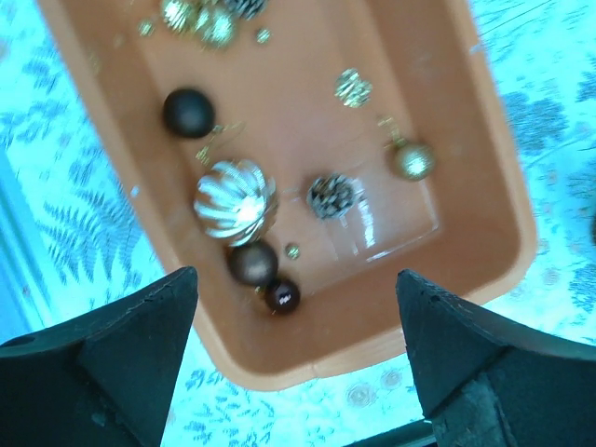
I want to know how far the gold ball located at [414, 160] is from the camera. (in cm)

34.5cm.

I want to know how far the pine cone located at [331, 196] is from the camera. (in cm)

34.2cm.

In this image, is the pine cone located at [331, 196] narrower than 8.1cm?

Yes.

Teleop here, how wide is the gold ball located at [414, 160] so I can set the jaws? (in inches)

1.5in.

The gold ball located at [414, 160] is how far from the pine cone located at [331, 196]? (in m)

0.086m.

